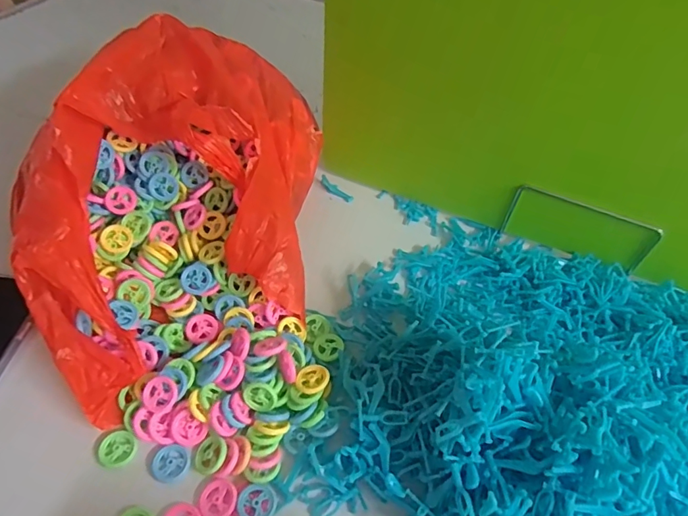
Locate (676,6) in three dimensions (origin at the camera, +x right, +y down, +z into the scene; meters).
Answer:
(0.357, -0.271, 0.512)

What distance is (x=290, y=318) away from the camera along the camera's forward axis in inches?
18.07

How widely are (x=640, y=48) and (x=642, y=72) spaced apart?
0.027 meters

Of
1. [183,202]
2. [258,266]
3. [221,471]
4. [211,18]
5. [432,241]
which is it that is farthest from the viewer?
[211,18]

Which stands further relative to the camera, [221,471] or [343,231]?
[343,231]

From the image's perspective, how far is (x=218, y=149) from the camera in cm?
45.5

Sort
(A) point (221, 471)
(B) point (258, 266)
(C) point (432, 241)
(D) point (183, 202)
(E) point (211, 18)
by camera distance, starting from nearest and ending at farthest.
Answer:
(A) point (221, 471)
(B) point (258, 266)
(D) point (183, 202)
(C) point (432, 241)
(E) point (211, 18)

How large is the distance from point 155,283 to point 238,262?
9.2 centimetres

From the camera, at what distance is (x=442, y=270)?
0.530 meters

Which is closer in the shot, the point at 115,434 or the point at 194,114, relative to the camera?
the point at 115,434

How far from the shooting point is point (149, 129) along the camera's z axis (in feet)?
1.638

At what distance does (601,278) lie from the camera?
0.513 m

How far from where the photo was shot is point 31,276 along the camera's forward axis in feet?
1.313

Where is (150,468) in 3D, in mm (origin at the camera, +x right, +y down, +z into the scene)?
(-156, 169, 384)

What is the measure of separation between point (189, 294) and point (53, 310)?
116 millimetres

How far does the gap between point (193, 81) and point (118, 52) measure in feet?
0.243

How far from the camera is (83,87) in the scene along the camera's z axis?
0.442 metres

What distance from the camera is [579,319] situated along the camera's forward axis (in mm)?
486

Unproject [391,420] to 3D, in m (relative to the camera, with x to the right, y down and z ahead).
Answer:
(0.039, 0.135, 0.396)

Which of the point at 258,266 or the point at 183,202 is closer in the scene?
the point at 258,266

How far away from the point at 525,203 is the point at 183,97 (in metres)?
0.424

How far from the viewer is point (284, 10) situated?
44.42 inches

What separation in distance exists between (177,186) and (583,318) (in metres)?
0.444
